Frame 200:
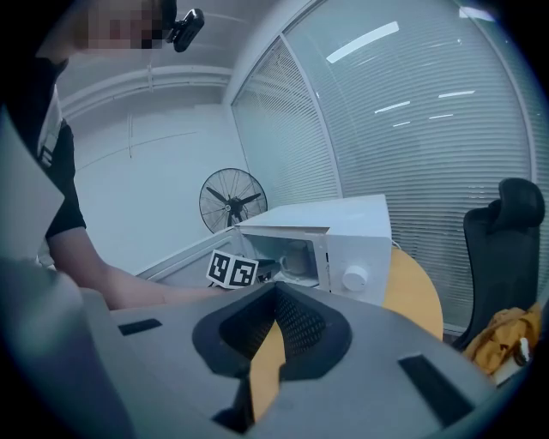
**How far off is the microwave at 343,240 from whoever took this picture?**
roughly 179 mm

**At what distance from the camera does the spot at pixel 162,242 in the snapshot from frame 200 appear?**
roughly 1201 mm

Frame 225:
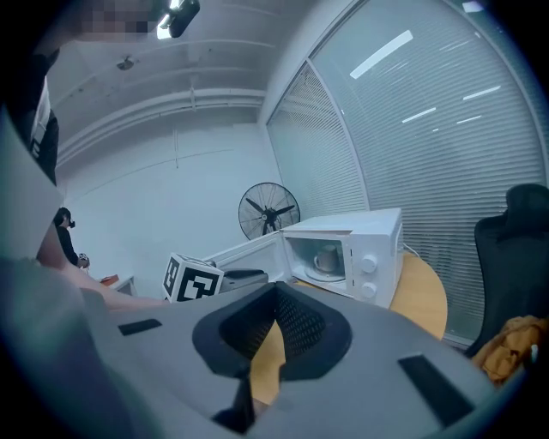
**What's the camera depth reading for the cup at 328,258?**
roughly 481 mm

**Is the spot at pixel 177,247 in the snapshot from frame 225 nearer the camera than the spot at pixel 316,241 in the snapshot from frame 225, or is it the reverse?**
the spot at pixel 316,241 in the snapshot from frame 225

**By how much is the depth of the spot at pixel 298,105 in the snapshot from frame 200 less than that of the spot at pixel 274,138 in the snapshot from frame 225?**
859 mm

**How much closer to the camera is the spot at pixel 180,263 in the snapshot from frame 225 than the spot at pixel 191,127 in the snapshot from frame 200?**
1161 mm

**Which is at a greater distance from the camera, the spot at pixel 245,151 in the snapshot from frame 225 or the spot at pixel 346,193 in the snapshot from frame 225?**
the spot at pixel 245,151 in the snapshot from frame 225

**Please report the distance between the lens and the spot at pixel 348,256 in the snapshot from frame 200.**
roughly 180 mm

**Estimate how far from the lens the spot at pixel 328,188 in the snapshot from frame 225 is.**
roughly 1074 mm

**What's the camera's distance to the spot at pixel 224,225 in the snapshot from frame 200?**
roughly 1377 mm

